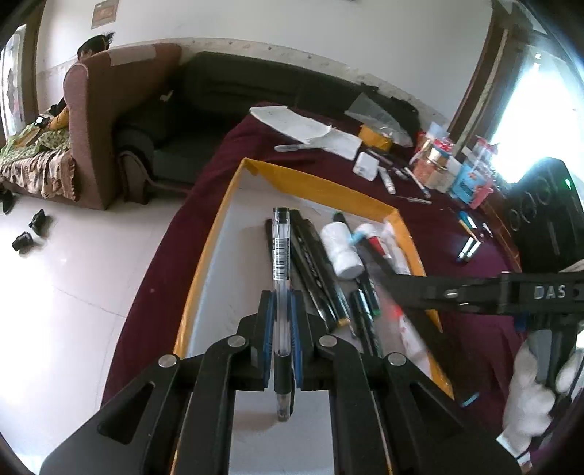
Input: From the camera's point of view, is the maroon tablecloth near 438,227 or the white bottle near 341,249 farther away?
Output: The maroon tablecloth.
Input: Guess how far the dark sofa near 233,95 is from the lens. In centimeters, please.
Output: 124.6 cm.
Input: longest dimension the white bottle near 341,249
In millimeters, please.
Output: 65 mm.
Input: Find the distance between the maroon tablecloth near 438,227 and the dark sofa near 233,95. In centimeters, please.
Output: 141.6 cm.
